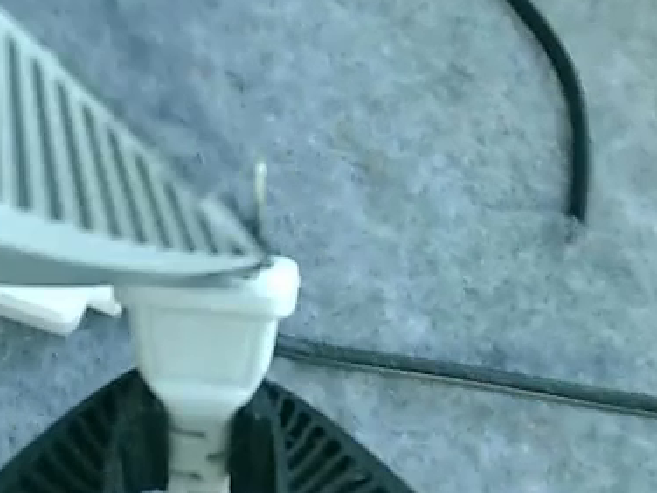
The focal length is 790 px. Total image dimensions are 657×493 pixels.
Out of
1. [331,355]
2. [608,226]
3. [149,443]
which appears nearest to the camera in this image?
[149,443]

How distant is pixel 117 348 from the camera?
186mm

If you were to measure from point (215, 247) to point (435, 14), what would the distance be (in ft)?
0.515

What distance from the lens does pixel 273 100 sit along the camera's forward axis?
21.2 centimetres

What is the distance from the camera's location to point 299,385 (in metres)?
0.193

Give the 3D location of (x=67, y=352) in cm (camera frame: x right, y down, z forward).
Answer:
(-6.2, 2.5, 18.3)

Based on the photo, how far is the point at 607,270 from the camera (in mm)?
219

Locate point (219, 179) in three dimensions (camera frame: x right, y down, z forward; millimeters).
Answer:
(-28, -17, 202)

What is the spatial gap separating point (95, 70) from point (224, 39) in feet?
0.118

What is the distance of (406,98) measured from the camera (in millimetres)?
220

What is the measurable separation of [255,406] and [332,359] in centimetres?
8.1

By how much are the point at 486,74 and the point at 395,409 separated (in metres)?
0.098

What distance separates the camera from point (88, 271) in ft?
0.249

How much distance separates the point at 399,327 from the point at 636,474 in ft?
0.225

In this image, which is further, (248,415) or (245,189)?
(245,189)

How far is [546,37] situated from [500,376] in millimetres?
99

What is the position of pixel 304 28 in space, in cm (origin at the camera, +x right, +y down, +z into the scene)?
(-0.7, -6.1, 22.0)

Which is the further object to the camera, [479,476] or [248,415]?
[479,476]

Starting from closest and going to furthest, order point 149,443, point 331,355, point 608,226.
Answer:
point 149,443
point 331,355
point 608,226

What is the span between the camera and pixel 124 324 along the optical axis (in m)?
0.188

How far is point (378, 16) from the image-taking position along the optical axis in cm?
22.6

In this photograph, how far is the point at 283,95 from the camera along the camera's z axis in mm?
213

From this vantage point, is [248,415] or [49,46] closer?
[248,415]
